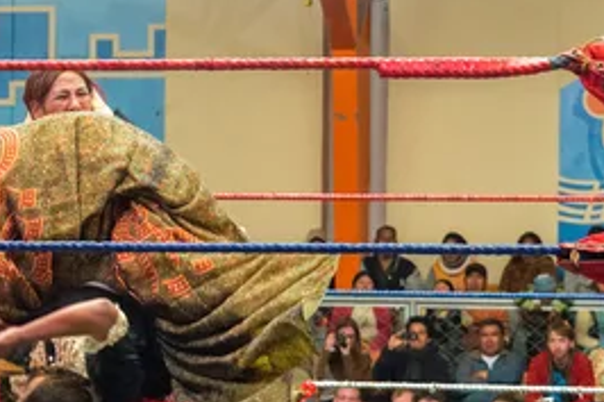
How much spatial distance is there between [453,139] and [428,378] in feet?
10.5

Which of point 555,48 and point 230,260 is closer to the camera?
point 230,260

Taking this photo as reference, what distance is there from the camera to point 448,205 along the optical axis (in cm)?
902

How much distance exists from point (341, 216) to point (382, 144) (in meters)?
0.65

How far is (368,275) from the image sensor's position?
7.94 meters

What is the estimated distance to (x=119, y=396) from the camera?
8.21ft

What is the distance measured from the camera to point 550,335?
6.21 meters

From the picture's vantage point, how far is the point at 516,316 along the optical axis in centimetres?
704

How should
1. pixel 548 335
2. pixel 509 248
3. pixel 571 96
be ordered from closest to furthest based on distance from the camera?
pixel 509 248 → pixel 548 335 → pixel 571 96

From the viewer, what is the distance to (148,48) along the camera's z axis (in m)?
9.29

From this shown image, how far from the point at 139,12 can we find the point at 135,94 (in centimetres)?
50

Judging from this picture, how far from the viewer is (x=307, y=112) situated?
30.4 ft

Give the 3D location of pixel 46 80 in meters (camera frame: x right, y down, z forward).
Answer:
(-0.44, -0.21, 2.67)

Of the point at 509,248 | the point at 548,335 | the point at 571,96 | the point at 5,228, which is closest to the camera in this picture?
the point at 509,248

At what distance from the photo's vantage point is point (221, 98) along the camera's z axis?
9258 millimetres

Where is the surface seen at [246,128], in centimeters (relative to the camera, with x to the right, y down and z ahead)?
(-33, -43, 926)

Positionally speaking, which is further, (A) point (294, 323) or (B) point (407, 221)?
(B) point (407, 221)

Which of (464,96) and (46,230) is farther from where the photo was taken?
(464,96)

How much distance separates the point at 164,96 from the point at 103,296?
6827 millimetres

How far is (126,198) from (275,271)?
276 millimetres

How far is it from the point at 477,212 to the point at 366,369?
9.09 ft

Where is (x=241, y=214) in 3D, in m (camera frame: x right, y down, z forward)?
(-0.36, 0.08, 9.14)

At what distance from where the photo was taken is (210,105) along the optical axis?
30.4 feet
